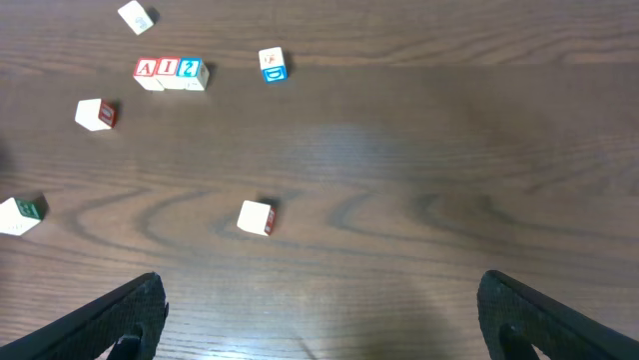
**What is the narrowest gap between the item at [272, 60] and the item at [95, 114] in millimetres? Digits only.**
210

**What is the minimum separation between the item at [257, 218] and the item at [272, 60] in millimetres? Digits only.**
171

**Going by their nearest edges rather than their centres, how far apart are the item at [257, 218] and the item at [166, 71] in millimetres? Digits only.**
200

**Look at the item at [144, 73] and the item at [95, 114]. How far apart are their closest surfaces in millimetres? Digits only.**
48

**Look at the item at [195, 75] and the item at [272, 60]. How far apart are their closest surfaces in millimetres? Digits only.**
75

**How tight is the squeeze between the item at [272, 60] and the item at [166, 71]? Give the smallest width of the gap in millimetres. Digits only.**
107

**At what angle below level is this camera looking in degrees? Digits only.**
71

